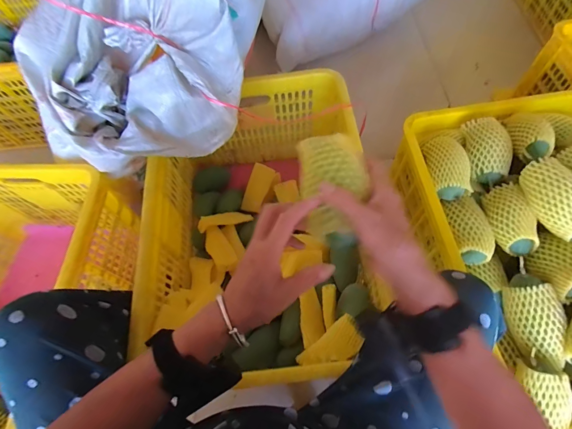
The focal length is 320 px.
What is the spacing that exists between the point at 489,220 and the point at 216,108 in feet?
1.670

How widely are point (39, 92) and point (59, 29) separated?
109mm

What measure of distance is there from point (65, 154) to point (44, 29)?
0.229 meters

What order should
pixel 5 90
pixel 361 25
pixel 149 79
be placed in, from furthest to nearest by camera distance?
pixel 361 25
pixel 5 90
pixel 149 79

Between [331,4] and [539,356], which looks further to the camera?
[331,4]

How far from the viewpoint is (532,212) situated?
0.508m

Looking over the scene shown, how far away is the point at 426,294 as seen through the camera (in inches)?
11.32

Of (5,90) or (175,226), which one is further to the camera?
(5,90)

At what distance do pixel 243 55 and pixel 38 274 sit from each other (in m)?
0.770

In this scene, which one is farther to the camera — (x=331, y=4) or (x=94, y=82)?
(x=331, y=4)

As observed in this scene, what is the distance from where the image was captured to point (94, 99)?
22.55 inches

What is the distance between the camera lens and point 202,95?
0.584 metres

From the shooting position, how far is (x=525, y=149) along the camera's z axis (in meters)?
0.562

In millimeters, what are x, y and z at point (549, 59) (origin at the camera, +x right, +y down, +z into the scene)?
(619, -364, 763)

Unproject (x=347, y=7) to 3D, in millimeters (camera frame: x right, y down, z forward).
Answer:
(183, -612, 961)

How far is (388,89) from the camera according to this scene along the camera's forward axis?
170.2 centimetres

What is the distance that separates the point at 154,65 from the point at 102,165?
0.714 ft

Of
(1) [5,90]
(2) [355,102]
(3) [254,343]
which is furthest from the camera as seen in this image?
(2) [355,102]

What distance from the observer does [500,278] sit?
1.716 ft

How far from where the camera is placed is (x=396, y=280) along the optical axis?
293 mm

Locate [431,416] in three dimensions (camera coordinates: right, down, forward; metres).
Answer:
(0.164, 0.228, 0.366)

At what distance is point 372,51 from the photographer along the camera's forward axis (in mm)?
1604

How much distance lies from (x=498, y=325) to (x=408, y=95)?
1508mm
